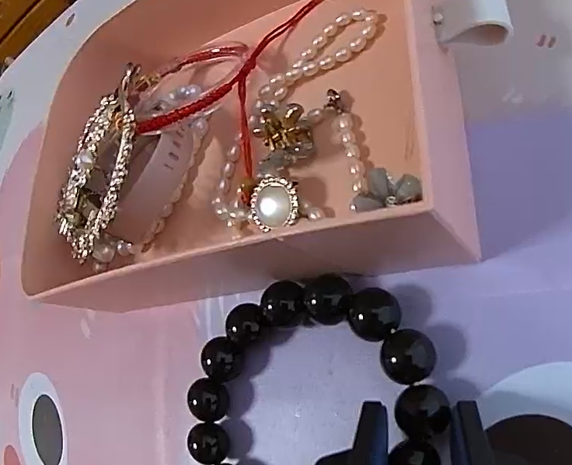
whats closer to the camera the spot at pixel x=488, y=99 or the spot at pixel x=182, y=190 Answer: Should be the spot at pixel x=488, y=99.
Check whether the camera can see a pink tray. Answer: Yep.
what is distance of the spot at pixel x=238, y=389 to the camera Answer: I'd estimate 0.159 m.
